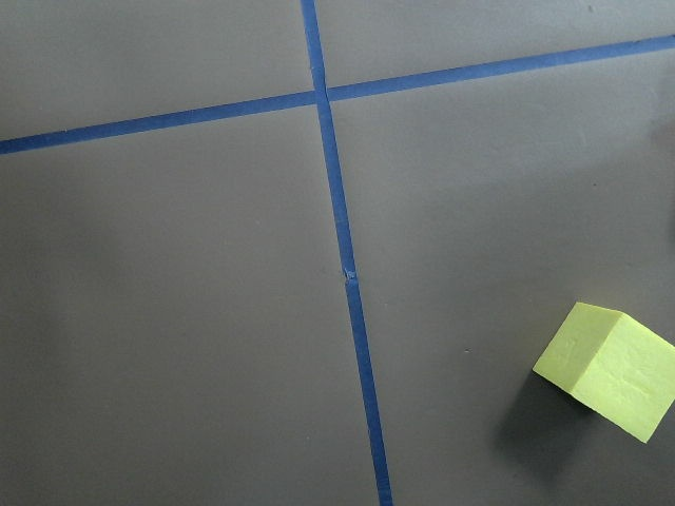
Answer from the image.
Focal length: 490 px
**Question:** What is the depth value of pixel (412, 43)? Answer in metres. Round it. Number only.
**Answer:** 0.36

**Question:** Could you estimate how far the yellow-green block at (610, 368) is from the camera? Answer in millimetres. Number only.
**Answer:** 306

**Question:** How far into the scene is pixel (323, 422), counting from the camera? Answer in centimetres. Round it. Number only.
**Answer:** 36

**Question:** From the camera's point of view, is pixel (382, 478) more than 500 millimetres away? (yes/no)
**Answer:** no

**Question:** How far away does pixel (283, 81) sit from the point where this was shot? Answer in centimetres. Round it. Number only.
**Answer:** 36

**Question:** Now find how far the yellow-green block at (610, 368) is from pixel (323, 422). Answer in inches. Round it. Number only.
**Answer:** 8

